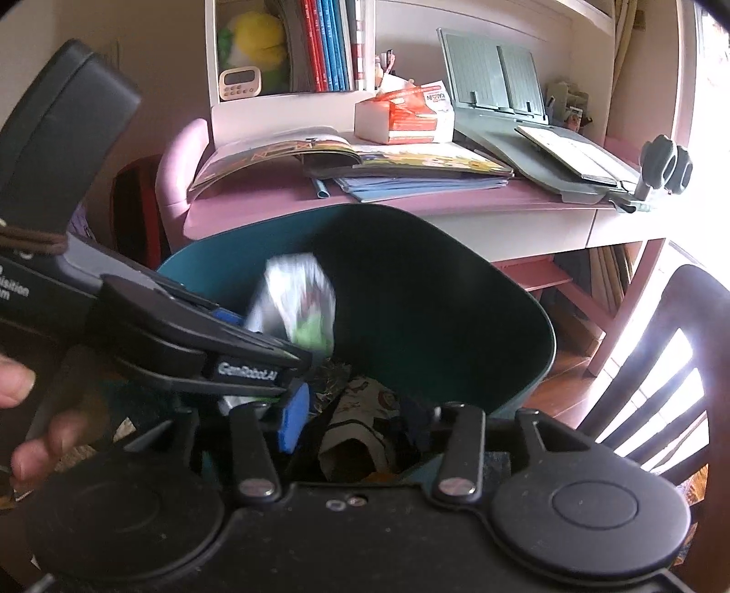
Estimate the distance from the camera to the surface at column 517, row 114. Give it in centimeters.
66.6 cm
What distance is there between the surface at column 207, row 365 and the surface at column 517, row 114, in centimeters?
86.5 cm
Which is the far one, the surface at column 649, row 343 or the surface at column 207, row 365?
the surface at column 649, row 343
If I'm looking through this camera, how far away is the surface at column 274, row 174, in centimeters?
36.8 cm
